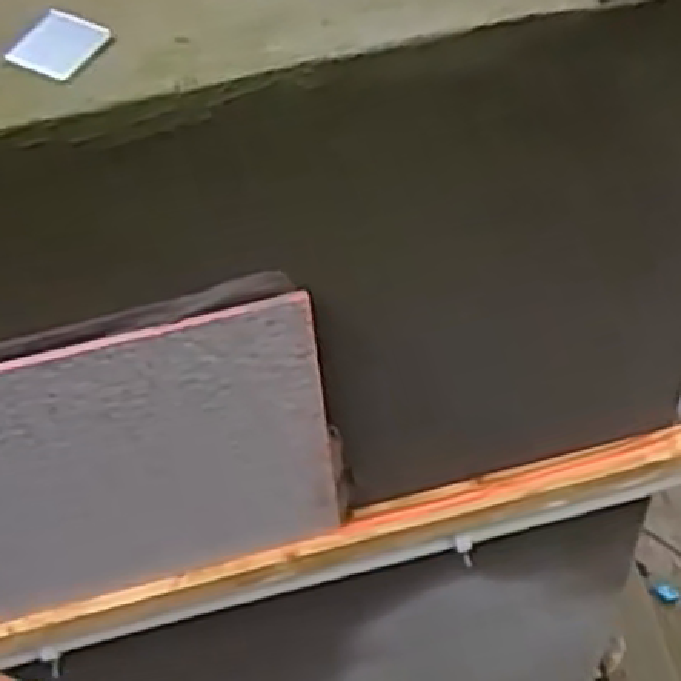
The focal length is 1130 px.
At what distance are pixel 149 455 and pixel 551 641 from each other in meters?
0.677

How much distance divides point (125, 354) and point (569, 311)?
0.329m

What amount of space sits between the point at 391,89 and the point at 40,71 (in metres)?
0.194

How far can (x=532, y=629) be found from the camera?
1278mm

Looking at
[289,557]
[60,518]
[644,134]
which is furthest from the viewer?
[289,557]

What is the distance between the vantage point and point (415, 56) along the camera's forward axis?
24.67 inches

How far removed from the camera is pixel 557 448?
98.0 centimetres

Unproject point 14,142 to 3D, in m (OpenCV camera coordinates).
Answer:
(-0.173, -0.105, 0.606)

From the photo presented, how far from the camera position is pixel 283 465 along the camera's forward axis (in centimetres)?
86.4

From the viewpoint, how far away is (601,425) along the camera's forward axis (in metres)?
0.975

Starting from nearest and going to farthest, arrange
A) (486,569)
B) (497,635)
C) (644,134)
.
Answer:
(644,134)
(486,569)
(497,635)

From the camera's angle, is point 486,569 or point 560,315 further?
point 486,569

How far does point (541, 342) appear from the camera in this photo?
860mm

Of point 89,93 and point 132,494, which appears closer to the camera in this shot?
point 89,93

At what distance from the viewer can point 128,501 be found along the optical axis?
33.48 inches

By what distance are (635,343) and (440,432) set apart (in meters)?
0.171

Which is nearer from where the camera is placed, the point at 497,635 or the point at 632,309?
the point at 632,309

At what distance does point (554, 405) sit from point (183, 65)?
441 millimetres

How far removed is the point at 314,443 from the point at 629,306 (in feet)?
0.847

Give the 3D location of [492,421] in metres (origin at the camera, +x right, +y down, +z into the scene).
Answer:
(0.125, 0.067, 0.922)

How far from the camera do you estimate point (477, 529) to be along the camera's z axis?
0.999 meters

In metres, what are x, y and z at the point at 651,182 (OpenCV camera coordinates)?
(0.207, -0.106, 0.750)

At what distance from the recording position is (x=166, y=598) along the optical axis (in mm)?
950
